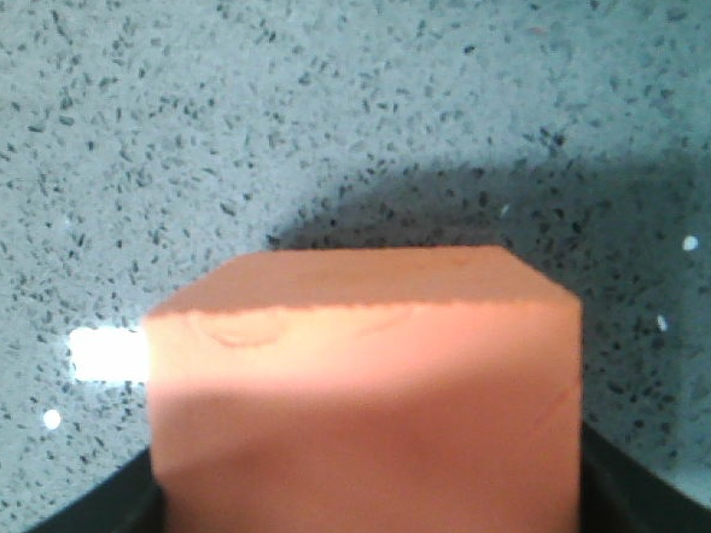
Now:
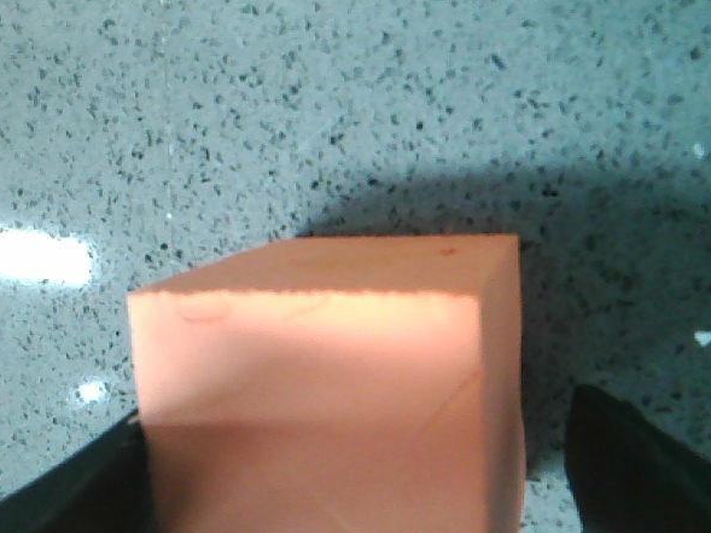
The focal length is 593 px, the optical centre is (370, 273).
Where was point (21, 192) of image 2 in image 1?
out of view
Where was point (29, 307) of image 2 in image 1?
out of view
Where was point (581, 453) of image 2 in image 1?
on the gripper
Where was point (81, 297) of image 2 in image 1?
out of view
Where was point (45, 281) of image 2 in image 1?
out of view
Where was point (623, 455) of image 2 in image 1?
on the gripper
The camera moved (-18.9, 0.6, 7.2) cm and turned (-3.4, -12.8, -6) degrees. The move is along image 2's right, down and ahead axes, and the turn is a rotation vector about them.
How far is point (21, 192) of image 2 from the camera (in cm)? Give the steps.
Same point in image 1: out of view, so can't triangulate
Estimated depth ≈ 18.4 cm
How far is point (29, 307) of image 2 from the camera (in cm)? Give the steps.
Same point in image 1: out of view, so can't triangulate
Estimated depth ≈ 19.1 cm
